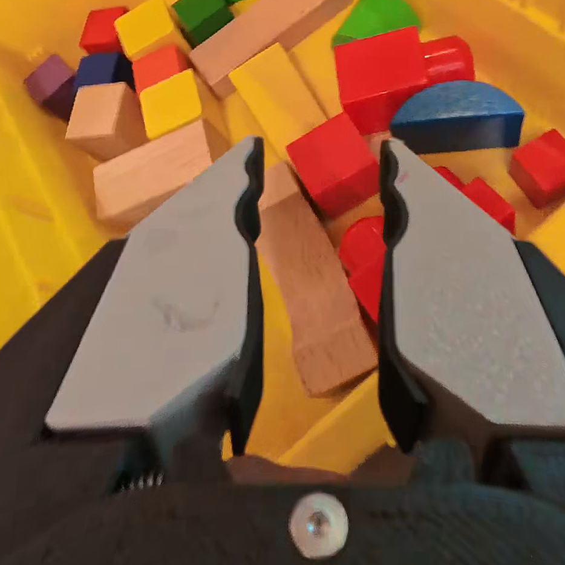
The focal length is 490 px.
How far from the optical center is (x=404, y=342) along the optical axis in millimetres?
76

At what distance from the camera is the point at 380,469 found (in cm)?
20.1

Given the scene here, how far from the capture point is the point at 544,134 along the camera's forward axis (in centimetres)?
17.2

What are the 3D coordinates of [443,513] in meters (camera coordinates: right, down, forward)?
(0.017, 0.023, 0.055)

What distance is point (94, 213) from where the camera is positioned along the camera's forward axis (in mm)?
242

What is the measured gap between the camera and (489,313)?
0.08 meters

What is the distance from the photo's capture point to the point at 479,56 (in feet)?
0.64

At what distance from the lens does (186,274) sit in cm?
8.9

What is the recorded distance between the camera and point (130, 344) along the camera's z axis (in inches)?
3.10

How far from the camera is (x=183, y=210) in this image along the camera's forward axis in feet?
0.34

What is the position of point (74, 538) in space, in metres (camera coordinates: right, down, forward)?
(-0.020, 0.024, 0.057)
